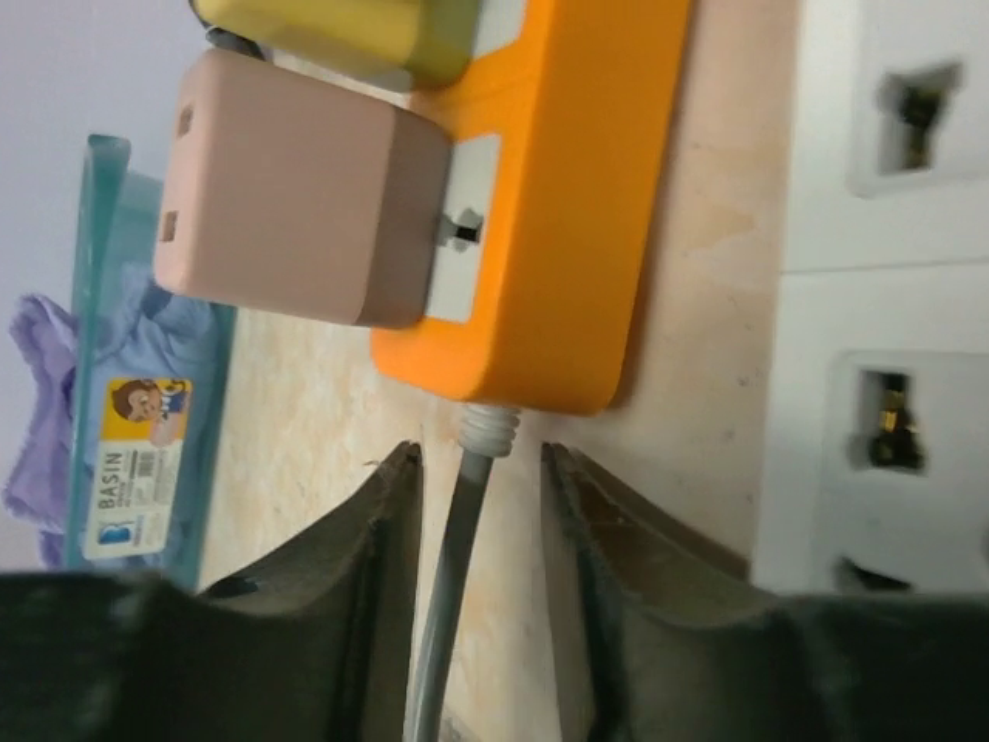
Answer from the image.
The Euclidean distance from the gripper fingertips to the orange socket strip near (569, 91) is 7.7 cm.
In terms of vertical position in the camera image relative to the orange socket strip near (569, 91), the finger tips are further down.
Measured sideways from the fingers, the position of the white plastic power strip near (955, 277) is 6.3 cm to the right.
